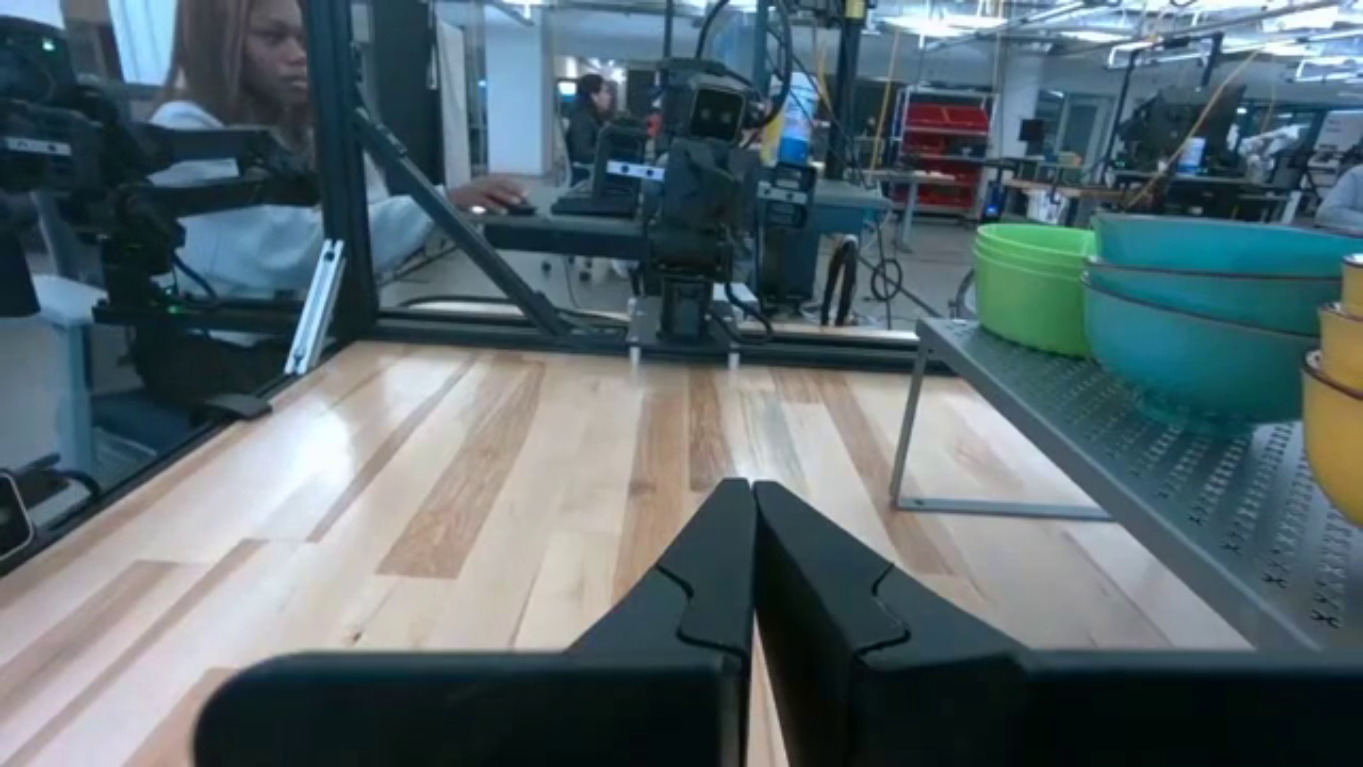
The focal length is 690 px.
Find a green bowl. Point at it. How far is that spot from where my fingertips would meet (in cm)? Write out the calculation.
Where the fingertips would meet: at (752, 506), depth ~ 10.9 cm
Green bowl: at (1029, 301), depth ~ 38.5 cm
Forward = object depth - fingertip depth = 38.5 - 10.9 = 27.6 cm
Right of the fingertips ~ 18.2 cm
Down from the fingertips ~ -6.8 cm
Total distance = sqrt(forward**2 + right**2 + down**2) = sqrt(27.6**2 + 18.2**2 + (-6.8)**2) = 33.8 cm
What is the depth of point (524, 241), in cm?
115.0
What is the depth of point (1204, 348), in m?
0.263
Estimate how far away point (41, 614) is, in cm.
33.6
